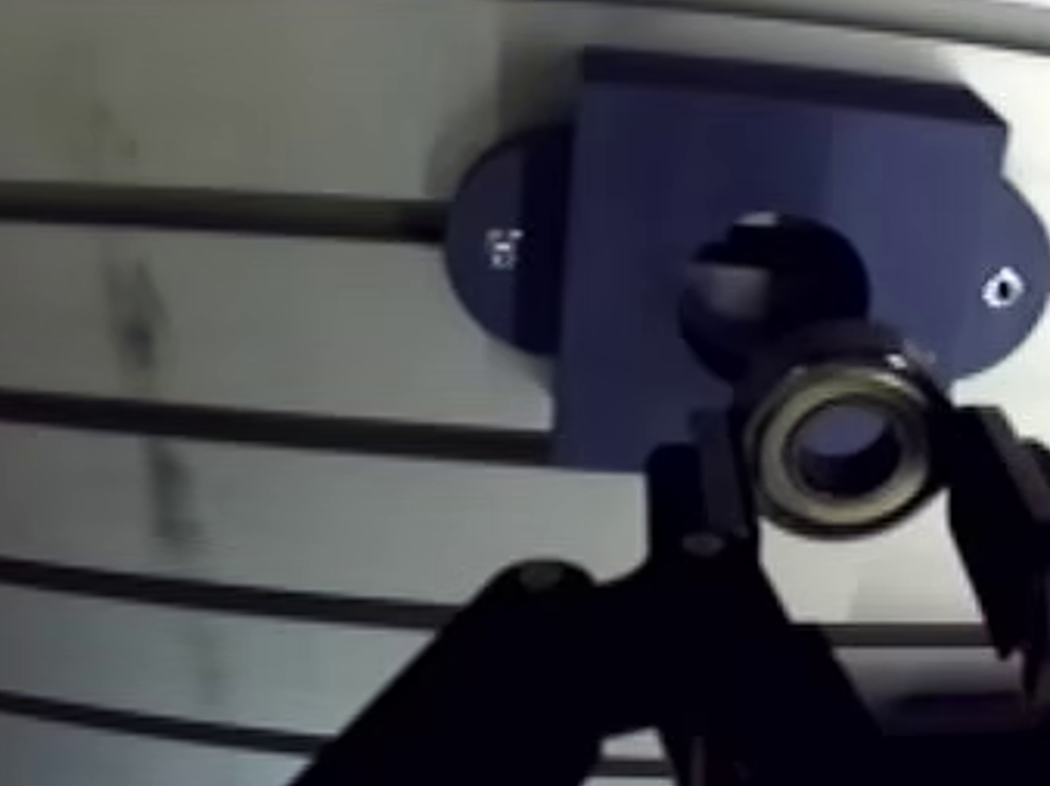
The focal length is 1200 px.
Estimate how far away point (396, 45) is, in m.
0.212
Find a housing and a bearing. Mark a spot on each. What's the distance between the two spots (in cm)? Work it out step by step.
Housing: pixel (666, 178), depth ≈ 20.1 cm
Bearing: pixel (843, 442), depth ≈ 18.2 cm
Gap in the image plane ≈ 5.1 cm
Depth gap = 20.1 − 18.2 = 1.9 cm
Straight-line distance = √(gap in the image plane² + depth gap²) = √(5.1² + 1.9²) = 5.4 cm
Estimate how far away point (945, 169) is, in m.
0.202
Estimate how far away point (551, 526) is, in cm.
26.4
